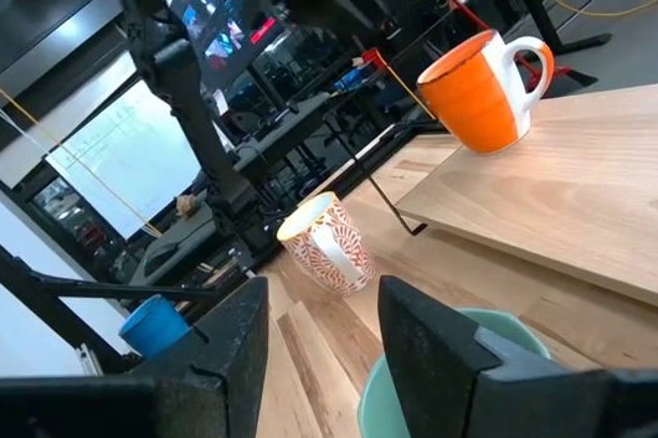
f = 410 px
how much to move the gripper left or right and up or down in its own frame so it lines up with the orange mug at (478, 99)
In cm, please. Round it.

You'd move 17 cm right and 3 cm up.

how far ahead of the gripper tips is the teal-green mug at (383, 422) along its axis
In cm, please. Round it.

That'd be 5 cm.

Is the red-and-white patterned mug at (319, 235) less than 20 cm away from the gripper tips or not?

No

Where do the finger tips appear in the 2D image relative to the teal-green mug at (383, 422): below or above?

In the 2D image, the finger tips are above the teal-green mug at (383, 422).

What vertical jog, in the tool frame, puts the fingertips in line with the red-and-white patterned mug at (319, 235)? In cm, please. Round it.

You'd move 11 cm down.

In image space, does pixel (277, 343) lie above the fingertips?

No.

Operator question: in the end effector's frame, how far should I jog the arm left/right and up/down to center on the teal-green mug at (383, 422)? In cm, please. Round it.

You'd move 3 cm right and 10 cm down.

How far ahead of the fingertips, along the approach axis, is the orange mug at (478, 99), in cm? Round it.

I'd say 32 cm.

